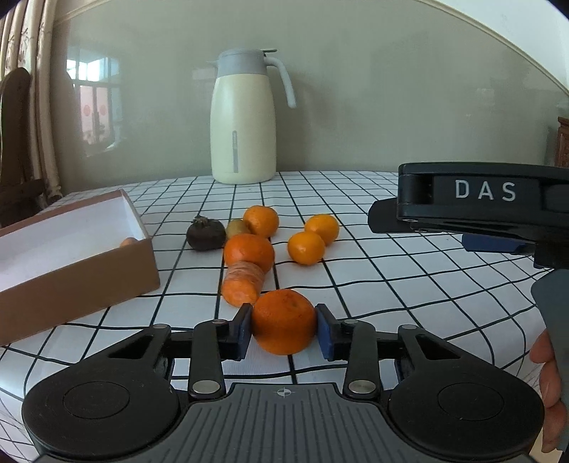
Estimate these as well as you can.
* **depth gap the spot at pixel (x=281, y=117) vs the open cardboard box near (x=72, y=256):** 0.325m
* **direct distance the open cardboard box near (x=72, y=256)–the cream thermos jug near (x=244, y=116):** 0.366m
* **direct distance the checked tablecloth near (x=408, y=284)–the spot at pixel (x=368, y=67):** 0.586m
